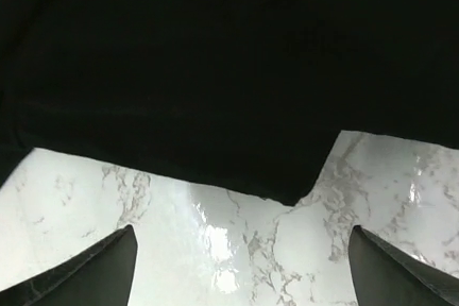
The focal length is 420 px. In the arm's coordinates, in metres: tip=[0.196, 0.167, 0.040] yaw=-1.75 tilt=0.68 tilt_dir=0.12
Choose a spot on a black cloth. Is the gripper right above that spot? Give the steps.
Black cloth: at (196, 52)
Spot straight below the gripper: (258, 212)
Gap right in the image ≈ -0.023 m
Gap up in the image ≈ 0.066 m
Image right, in the arm's axes = (cos(yaw), sin(yaw)) = (cos(-1.75), sin(-1.75)) = (-0.178, -0.984)
Image up, in the arm's axes = (-sin(yaw), cos(yaw)) = (0.984, -0.178)
Move = gap right * image right + gap up * image up = -0.023 * (-0.178, -0.984) + 0.066 * (0.984, -0.178) = (0.069, 0.011) m
New position = tip + move = (0.196, 0.167) + (0.069, 0.011) = (0.265, 0.178) m
Length of the move = sqrt(0.069^2 + 0.011^2) = 0.070 m
Lined up (within 0.02 m)? 0.070 >= 0.02, so no
